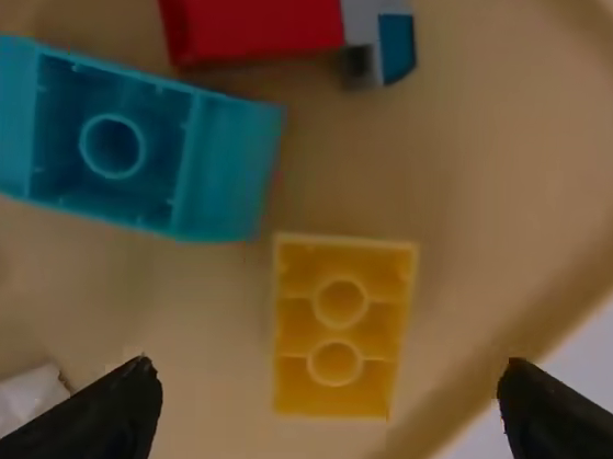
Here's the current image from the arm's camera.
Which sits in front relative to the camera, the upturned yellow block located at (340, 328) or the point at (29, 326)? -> upturned yellow block located at (340, 328)
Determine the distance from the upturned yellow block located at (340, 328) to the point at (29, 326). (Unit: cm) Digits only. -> 9.2
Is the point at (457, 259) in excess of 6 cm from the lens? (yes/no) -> yes
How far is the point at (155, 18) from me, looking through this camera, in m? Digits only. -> 0.102
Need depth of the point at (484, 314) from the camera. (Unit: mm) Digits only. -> 121
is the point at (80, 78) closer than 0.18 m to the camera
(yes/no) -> yes
